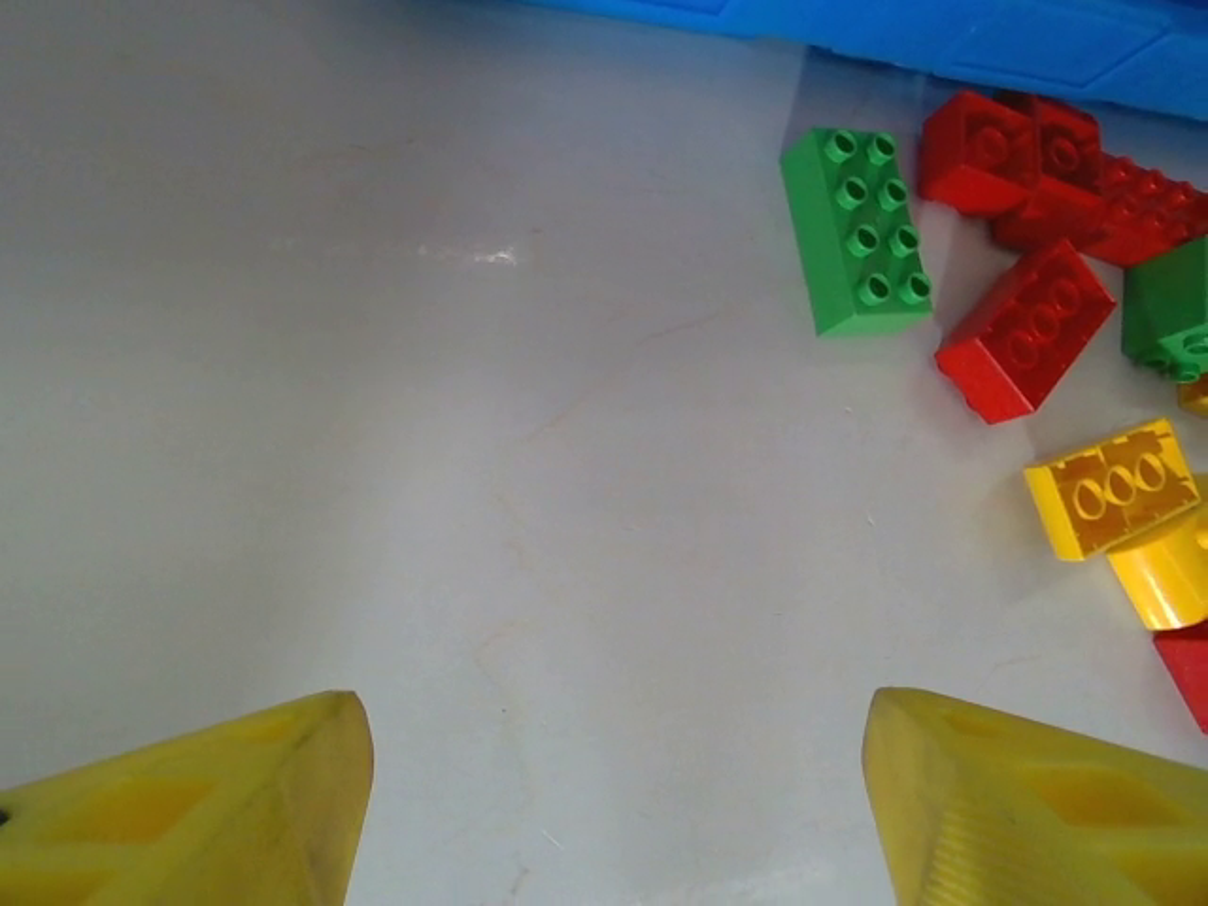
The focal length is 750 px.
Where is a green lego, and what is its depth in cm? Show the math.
Pixel: (857, 236)
Edge pixels: (797, 243), (911, 218)
Size in the image = √((911 - 797)² + (243 - 218)²) = 117 px
Actual size ≈ 3.7 cm
Distance = focal length · actual size / size in the image = 750 · 3.7 / 117 = 23.7 cm
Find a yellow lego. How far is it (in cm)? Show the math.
Pixel: (1114, 489)
Edge pixels: (1095, 445), (1131, 536)
Size in the image = √((1131 - 1095)² + (536 - 445)²) = 98 px
Actual size ≈ 3.2 cm
Distance = focal length · actual size / size in the image = 750 · 3.2 / 98 = 24.5 cm
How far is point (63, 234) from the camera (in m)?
0.174
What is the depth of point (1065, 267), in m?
0.258
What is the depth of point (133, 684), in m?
0.160
